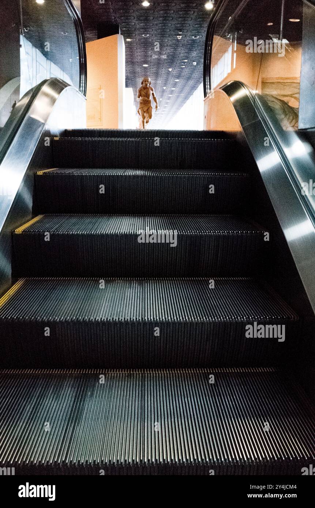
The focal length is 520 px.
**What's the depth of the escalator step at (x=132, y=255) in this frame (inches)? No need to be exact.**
about 81 inches

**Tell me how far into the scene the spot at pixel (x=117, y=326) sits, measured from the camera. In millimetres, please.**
about 1874 millimetres

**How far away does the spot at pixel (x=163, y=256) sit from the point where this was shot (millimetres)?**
about 2057 millimetres

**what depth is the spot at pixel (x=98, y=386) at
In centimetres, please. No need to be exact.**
about 184 centimetres

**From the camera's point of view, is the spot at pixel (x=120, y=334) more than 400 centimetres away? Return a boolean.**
false

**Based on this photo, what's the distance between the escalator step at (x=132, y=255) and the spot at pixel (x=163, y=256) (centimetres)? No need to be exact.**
about 12 centimetres

